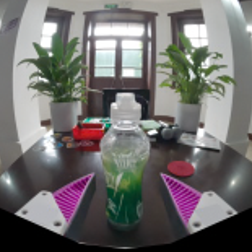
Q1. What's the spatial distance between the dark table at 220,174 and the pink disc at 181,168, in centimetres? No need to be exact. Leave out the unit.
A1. 13

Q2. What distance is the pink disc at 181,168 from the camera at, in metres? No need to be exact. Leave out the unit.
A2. 0.41

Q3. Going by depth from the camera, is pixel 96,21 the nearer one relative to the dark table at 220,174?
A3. No

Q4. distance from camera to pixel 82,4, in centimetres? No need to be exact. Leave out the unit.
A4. 264

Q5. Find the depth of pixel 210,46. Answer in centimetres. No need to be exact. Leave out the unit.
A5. 120

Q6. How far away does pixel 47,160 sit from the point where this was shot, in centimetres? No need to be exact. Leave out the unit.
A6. 43

